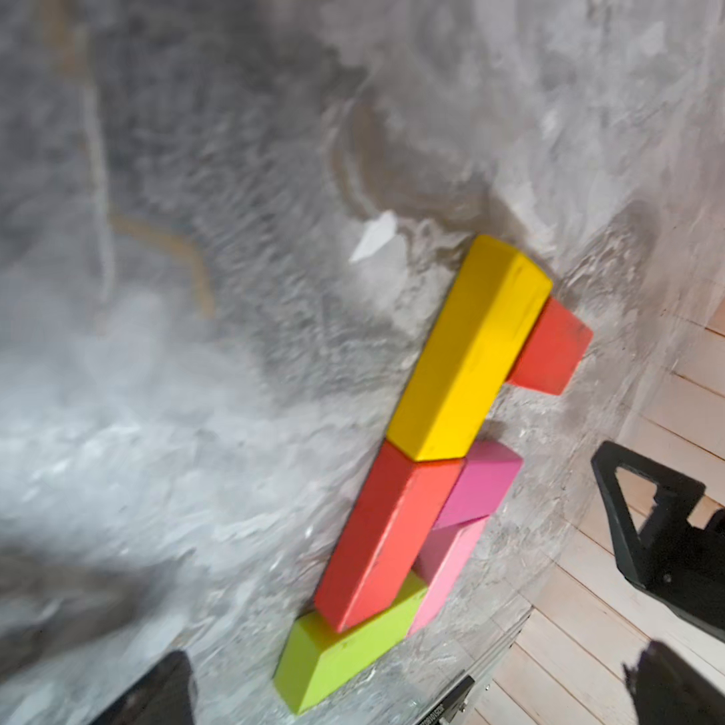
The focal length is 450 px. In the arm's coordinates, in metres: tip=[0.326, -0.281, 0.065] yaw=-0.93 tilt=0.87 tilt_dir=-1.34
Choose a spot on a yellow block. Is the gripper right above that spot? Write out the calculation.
Yellow block: at (501, 290)
Where the gripper would land: (282, 524)
Offset right in the image ~ 0.067 m
Offset up in the image ~ 0.043 m
Image right, in the arm's axes = (cos(yaw), sin(yaw)) = (cos(-0.93), sin(-0.93)) = (0.598, -0.802)
Image up, in the arm's axes = (-sin(yaw), cos(yaw)) = (0.802, 0.598)
Move = offset right * image right + offset up * image up = 0.067 * (0.598, -0.802) + 0.043 * (0.802, 0.598) = (0.075, -0.028) m
Goal = tip + move = (0.326, -0.281) + (0.075, -0.028) = (0.401, -0.309) m
Length of the move = sqrt(0.075**2 + (-0.028)**2) = 0.080 m
Lined up (within 0.02 m)? 0.080 >= 0.02, so no
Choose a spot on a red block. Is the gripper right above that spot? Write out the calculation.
Red block: at (407, 488)
Where the gripper would land: (282, 524)
Offset right in the image ~ 0.033 m
Offset up in the image ~ -0.003 m
Image right, in the arm's axes = (cos(yaw), sin(yaw)) = (cos(-0.93), sin(-0.93)) = (0.598, -0.802)
Image up, in the arm's axes = (-sin(yaw), cos(yaw)) = (0.802, 0.598)
Move = offset right * image right + offset up * image up = 0.033 * (0.598, -0.802) + (-0.003) * (0.802, 0.598) = (0.017, -0.028) m
Goal = tip + move = (0.326, -0.281) + (0.017, -0.028) = (0.343, -0.309) m
Length of the move = sqrt(0.017**2 + (-0.028)**2) = 0.033 m
Lined up (within 0.02 m)? 0.033 >= 0.02, so no
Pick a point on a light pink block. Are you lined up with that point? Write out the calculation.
Light pink block: at (447, 549)
Where the gripper would land: (282, 524)
Offset right in the image ~ 0.055 m
Offset up in the image ~ -0.066 m
Image right, in the arm's axes = (cos(yaw), sin(yaw)) = (cos(-0.93), sin(-0.93)) = (0.598, -0.802)
Image up, in the arm's axes = (-sin(yaw), cos(yaw)) = (0.802, 0.598)
Move = offset right * image right + offset up * image up = 0.055 * (0.598, -0.802) + (-0.066) * (0.802, 0.598) = (-0.020, -0.084) m
Goal = tip + move = (0.326, -0.281) + (-0.020, -0.084) = (0.306, -0.365) m
Length of the move = sqrt((-0.020)**2 + (-0.084)**2) = 0.086 m
Lined up (within 0.02 m)? 0.086 >= 0.02, so no
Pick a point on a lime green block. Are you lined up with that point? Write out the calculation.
Lime green block: at (322, 660)
Where the gripper would land: (282, 524)
Offset right in the image ~ -0.007 m, ignoring height (the point only appears right of the landing spot because of the viewpoint)
Offset up in the image ~ -0.052 m
Image right, in the arm's axes = (cos(yaw), sin(yaw)) = (cos(-0.93), sin(-0.93)) = (0.598, -0.802)
Image up, in the arm's axes = (-sin(yaw), cos(yaw)) = (0.802, 0.598)
Move = offset right * image right + offset up * image up = -0.007 * (0.598, -0.802) + (-0.052) * (0.802, 0.598) = (-0.046, -0.025) m
Goal = tip + move = (0.326, -0.281) + (-0.046, -0.025) = (0.280, -0.306) m
Length of the move = sqrt((-0.046)**2 + (-0.025)**2) = 0.052 m
Lined up (within 0.02 m)? 0.052 >= 0.02, so no
